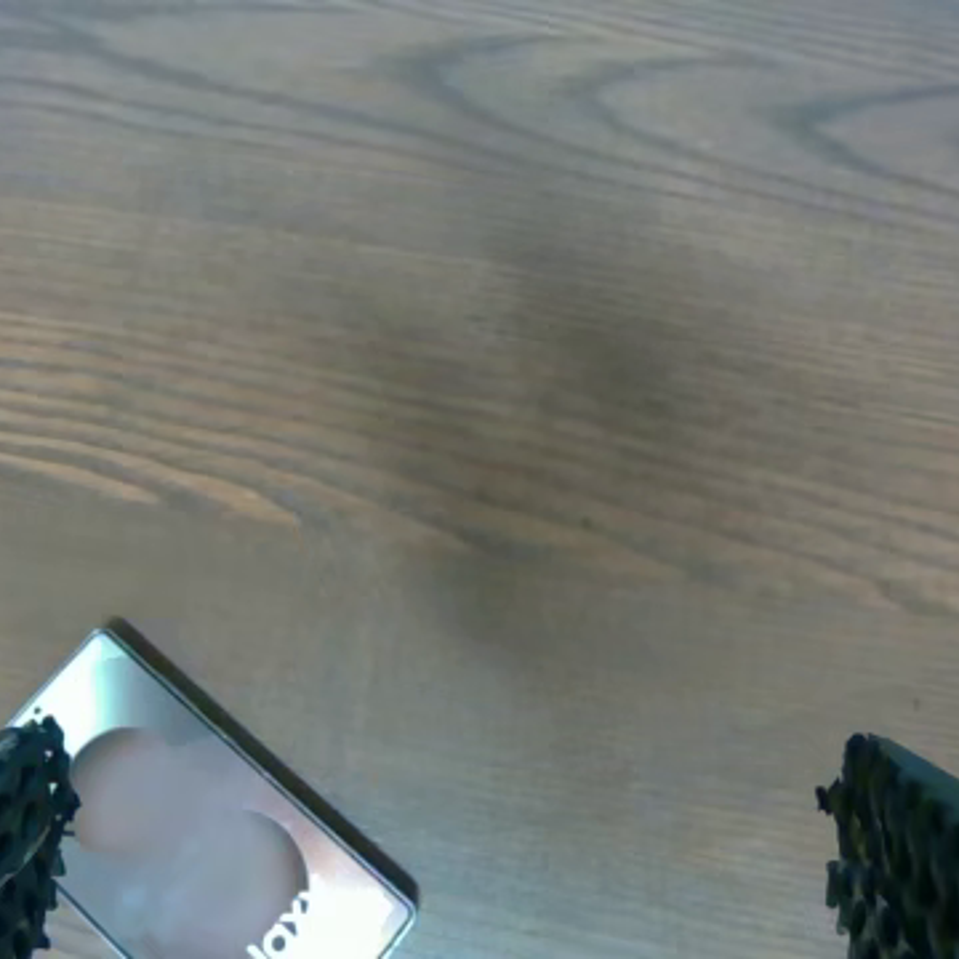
Prompt: Along the approach vector, what's the offset from the TCP to the phone at pixel (225, 869)? (in mm)
Response: around 145 mm

Prompt: Relative to where the hand is now, is the phone at pixel (225, 869) left or right?
Response: left

